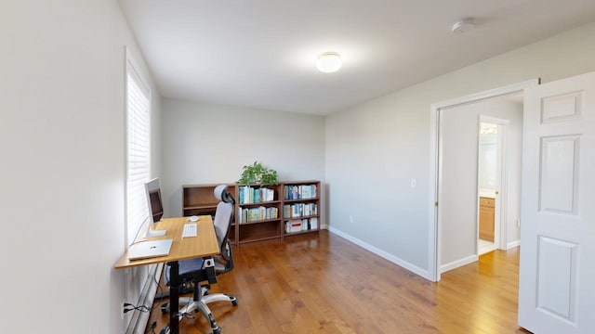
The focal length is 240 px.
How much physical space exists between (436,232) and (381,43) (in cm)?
221

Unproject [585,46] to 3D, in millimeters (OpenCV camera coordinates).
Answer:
(2084, -872, 1707)

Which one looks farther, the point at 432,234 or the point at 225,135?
the point at 225,135

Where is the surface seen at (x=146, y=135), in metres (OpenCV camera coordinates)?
(-1.63, -0.34, 2.54)

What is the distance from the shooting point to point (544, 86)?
185 cm

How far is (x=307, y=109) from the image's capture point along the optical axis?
4.33 meters

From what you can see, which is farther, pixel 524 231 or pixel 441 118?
pixel 441 118

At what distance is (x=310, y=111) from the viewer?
15.0 ft

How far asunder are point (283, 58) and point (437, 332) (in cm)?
275

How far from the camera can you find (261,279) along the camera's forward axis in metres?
2.82

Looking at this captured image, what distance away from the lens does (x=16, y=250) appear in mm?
646

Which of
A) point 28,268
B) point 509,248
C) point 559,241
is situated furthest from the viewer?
point 509,248

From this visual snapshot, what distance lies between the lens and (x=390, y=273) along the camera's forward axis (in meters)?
3.00

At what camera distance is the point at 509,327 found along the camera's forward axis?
2.03m

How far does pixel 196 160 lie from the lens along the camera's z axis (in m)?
3.92

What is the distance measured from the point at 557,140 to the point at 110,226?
3145 millimetres

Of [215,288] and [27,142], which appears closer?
[27,142]

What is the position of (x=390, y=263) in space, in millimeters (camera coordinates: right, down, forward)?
(1298, 1349, 3273)

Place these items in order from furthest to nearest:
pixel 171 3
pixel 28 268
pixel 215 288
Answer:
pixel 215 288
pixel 171 3
pixel 28 268

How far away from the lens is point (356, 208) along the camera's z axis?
4.07 meters

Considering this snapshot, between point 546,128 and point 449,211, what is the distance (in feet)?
5.22

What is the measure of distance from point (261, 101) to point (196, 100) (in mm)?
1057

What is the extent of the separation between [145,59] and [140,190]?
4.20 feet
